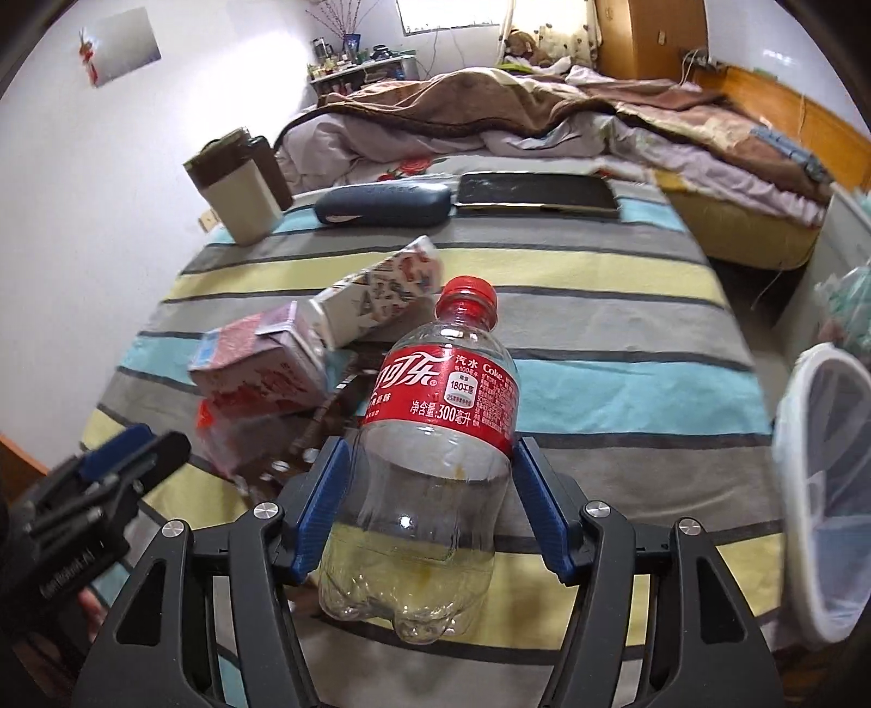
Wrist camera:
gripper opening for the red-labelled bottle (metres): 0.053
